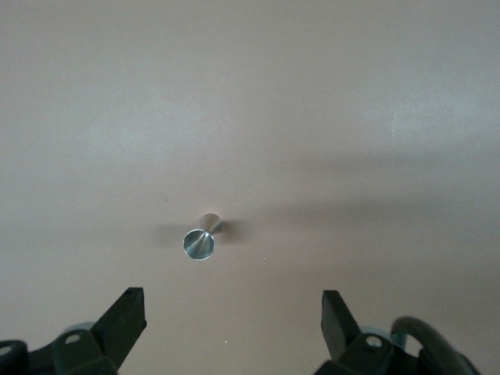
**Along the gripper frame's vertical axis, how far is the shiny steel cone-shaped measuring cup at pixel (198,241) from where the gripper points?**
Down 47 millimeters.

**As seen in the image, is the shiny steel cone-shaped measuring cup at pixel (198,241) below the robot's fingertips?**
No.

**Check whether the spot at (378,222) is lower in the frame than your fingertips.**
No.

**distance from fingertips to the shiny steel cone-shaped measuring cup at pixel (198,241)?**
329 millimeters.

